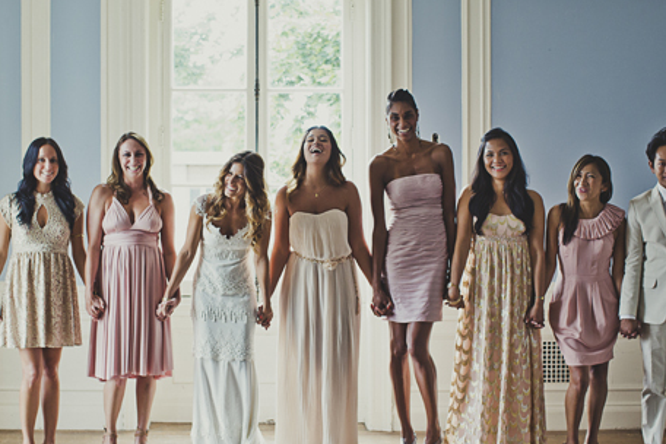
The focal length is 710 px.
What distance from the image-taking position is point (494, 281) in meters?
3.50

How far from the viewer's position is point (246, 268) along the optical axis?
3425mm

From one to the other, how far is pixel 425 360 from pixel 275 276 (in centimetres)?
86

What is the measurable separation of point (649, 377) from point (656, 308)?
13.7 inches

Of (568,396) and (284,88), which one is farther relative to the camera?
(284,88)

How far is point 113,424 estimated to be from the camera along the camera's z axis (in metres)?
3.44

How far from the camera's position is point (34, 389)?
3.35 metres

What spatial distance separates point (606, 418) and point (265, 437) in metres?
2.03

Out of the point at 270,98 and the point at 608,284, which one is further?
the point at 270,98

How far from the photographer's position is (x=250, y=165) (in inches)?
132

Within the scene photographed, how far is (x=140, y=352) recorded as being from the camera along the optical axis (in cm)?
334

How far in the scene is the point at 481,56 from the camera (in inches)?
167

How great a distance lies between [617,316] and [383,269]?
1156 mm

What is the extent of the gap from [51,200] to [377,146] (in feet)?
6.07

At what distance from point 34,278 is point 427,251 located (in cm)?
190

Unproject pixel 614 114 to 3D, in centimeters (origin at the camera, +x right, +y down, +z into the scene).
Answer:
(167, -64, 432)

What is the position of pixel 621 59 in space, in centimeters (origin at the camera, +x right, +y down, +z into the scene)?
(171, -97, 432)

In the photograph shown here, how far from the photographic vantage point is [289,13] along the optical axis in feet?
14.3

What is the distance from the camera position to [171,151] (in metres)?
4.30

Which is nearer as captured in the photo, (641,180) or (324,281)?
(324,281)

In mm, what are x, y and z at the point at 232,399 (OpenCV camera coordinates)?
(-482, 853, 3392)
